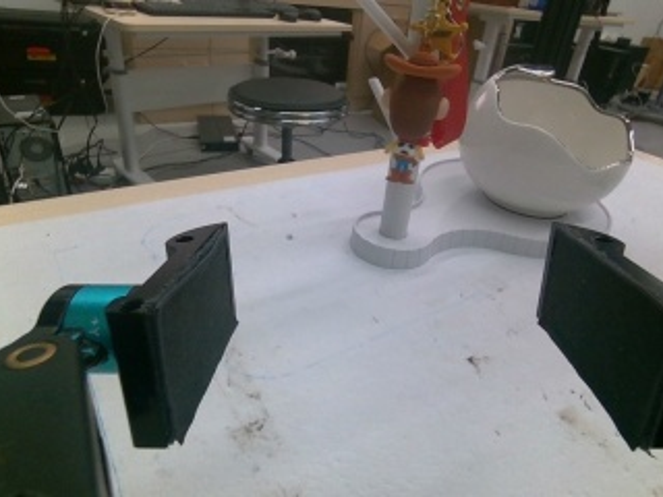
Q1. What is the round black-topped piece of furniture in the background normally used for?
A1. It is a stool, normally used for sitting on.

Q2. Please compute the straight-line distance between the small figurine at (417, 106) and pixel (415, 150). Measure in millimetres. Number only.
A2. 27

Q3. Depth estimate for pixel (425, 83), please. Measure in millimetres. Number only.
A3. 238

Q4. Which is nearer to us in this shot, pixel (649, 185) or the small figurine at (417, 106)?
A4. small figurine at (417, 106)

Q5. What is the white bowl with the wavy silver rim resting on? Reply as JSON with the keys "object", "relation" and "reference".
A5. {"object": "white bowl with wavy silver rim", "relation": "on", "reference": "light grey curved base"}

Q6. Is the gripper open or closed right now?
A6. It is open.

